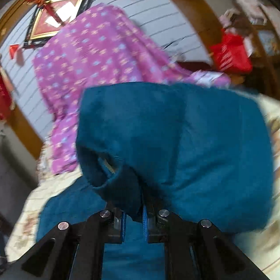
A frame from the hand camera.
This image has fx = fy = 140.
depth of the surface at x=216, y=155
(Unit: cm)
Answer: 11.0 centimetres
depth of the surface at x=134, y=70
(Unit: cm)
Answer: 85.7 centimetres
depth of the surface at x=21, y=138
(Unit: cm)
Answer: 116.2 centimetres
depth of the surface at x=18, y=171
(Unit: cm)
Answer: 123.4 centimetres
